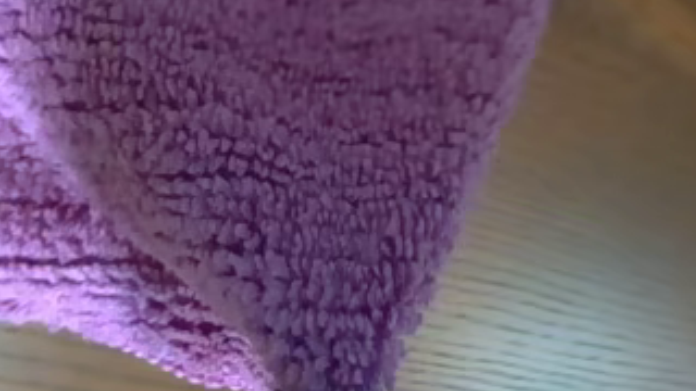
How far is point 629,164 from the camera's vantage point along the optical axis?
23.7 centimetres

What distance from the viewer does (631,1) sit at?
8.04 inches

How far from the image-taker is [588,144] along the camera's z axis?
8.90 inches

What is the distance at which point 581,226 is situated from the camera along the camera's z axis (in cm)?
24.4

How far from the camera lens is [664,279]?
0.274 m

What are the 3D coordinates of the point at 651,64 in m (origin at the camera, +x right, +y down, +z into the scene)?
(0.093, -0.040, 0.218)

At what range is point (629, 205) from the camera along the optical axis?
0.247 metres

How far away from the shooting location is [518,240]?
0.237m

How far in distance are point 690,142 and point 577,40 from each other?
67mm

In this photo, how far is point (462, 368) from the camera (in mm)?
260

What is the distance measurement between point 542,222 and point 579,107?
41 millimetres

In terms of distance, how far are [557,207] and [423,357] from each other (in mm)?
70

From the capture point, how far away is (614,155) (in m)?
0.232

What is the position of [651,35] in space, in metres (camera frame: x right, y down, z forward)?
(0.091, -0.048, 0.213)

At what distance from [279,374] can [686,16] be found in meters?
0.179

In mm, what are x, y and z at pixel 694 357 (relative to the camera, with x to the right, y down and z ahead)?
(148, 69, 308)
